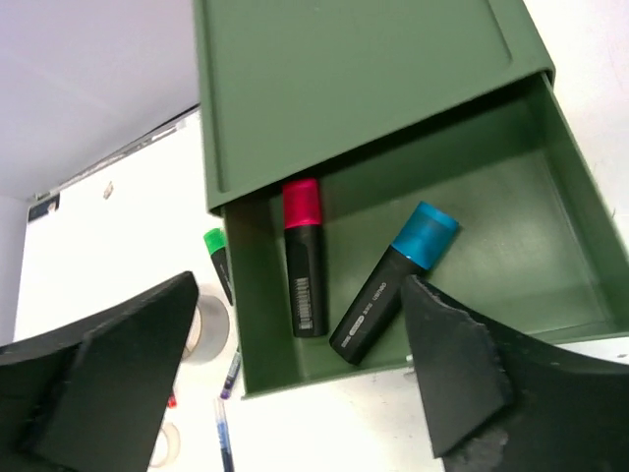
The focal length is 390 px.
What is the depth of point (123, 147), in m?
0.695
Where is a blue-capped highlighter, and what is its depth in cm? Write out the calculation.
Position in the image: (428, 230)
Opposite edges: (339, 354), (442, 213)
Span in pixels = √((442 - 339)² + (354 - 213)²) = 175 px
Actual span ≈ 10.3 cm
Distance from the camera = focal length · actual span / span in pixels = 390 · 10.3 / 175 = 23.0 cm
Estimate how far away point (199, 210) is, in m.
0.549
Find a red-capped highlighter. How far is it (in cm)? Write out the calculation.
Position in the image: (302, 204)
Opposite edges: (300, 180), (308, 337)
Span in pixels = √((308 - 300)² + (337 - 180)²) = 157 px
Actual span ≈ 10.3 cm
Distance from the camera = focal length · actual span / span in pixels = 390 · 10.3 / 157 = 25.6 cm
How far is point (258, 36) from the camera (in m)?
0.240
